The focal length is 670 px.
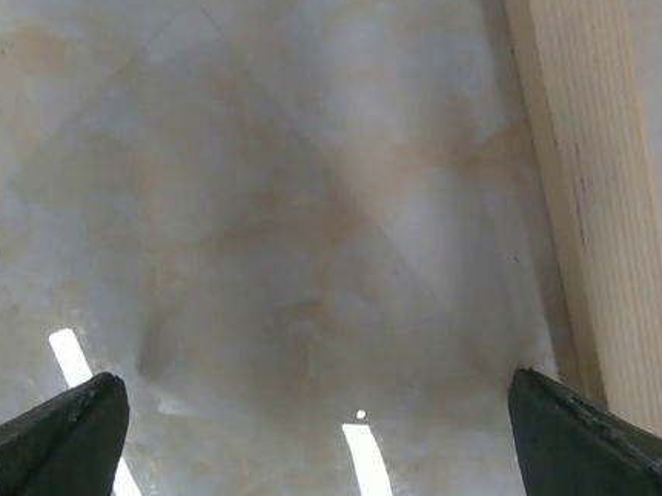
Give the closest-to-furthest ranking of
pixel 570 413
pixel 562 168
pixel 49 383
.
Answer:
pixel 570 413, pixel 562 168, pixel 49 383

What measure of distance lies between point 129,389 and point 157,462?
0.067 ft

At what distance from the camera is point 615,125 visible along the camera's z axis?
133 mm

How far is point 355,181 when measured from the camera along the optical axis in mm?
140

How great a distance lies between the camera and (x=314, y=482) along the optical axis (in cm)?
15.8

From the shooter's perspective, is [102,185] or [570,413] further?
[102,185]

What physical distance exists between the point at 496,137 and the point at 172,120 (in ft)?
0.22

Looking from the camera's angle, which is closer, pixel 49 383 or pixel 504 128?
pixel 504 128

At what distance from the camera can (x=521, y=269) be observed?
14.2 cm

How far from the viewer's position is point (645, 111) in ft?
0.43

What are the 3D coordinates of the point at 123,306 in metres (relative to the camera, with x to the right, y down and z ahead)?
(-0.047, 0.013, 0.151)

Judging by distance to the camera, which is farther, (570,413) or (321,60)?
(321,60)

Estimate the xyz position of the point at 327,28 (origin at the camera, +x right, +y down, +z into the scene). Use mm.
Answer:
(-1, -43, 134)

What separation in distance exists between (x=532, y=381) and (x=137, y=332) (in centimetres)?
8.8

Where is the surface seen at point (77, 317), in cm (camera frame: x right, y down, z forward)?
(-5.9, 1.6, 15.3)

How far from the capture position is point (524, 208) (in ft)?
0.46

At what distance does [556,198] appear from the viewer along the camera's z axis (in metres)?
0.14

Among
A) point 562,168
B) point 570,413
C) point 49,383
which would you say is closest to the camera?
point 570,413

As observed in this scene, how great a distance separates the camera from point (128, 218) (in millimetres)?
146

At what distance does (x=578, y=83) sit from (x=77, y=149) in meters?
0.10

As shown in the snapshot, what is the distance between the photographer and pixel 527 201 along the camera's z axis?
0.14 m

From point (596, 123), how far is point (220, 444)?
110 millimetres
